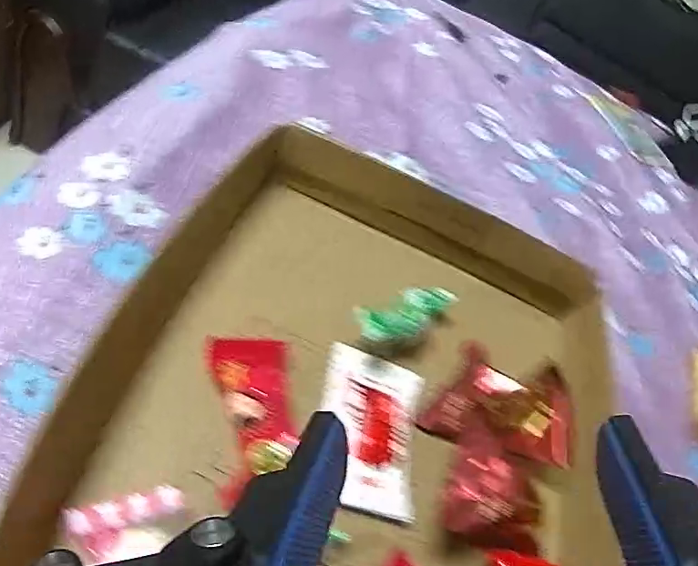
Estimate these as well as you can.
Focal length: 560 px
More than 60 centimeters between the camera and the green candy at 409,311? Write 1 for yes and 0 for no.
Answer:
0
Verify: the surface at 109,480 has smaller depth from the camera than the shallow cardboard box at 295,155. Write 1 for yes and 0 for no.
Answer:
1
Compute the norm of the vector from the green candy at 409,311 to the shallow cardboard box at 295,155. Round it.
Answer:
11 centimeters
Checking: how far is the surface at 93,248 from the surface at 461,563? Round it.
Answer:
20 centimeters
